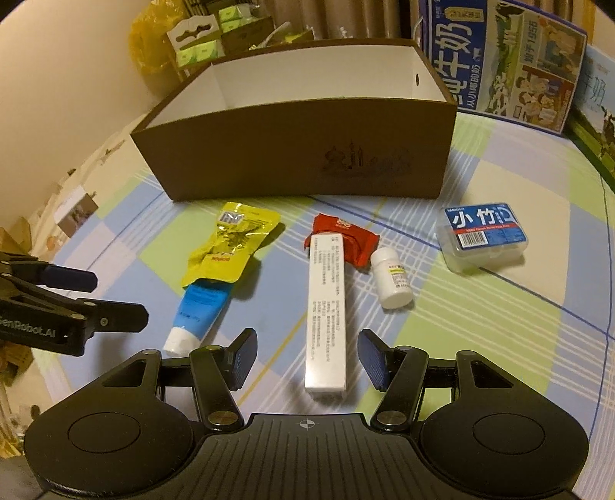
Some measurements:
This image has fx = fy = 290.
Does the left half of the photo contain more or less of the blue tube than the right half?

more

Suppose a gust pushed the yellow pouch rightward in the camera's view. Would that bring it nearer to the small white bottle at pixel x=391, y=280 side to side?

yes

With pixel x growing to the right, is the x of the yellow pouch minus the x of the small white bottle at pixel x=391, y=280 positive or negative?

negative

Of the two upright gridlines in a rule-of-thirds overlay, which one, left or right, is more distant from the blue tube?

right

